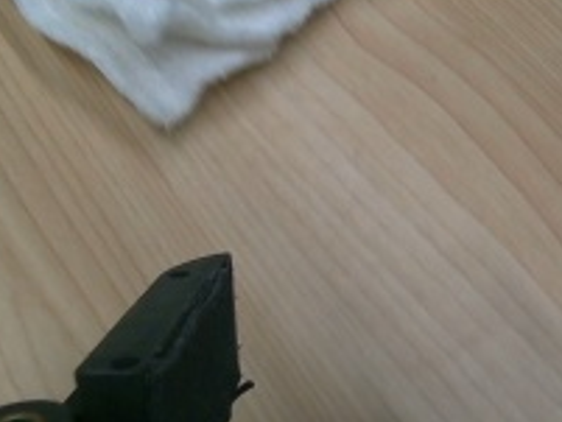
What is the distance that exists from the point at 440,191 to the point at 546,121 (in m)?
0.045

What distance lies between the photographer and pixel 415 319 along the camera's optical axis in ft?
0.474

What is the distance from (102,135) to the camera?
15.8 cm

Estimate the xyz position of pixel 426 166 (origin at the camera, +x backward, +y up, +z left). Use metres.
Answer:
(-0.164, 0.012, -0.040)

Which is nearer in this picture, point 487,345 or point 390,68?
point 487,345

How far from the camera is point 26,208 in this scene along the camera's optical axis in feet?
0.484

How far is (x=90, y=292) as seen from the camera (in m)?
0.140

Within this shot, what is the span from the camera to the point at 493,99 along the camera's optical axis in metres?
0.178

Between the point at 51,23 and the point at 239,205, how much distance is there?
0.067m

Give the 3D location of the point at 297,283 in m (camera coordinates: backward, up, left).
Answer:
(-0.146, -0.017, -0.004)

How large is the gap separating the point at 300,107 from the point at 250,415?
8.2 centimetres

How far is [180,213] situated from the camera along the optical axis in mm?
151

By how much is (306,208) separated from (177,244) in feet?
0.106

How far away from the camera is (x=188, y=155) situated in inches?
6.22

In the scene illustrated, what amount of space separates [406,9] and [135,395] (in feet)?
0.518

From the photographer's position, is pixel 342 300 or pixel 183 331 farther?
pixel 342 300

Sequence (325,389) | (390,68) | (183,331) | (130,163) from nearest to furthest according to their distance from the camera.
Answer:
(183,331) → (325,389) → (130,163) → (390,68)

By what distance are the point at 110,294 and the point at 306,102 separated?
72mm

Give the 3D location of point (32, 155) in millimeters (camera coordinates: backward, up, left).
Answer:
(-154, 13, 58)

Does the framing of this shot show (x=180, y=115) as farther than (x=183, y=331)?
Yes

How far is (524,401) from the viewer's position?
138mm

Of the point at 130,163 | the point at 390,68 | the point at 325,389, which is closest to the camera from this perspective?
the point at 325,389

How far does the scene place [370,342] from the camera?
5.55 inches
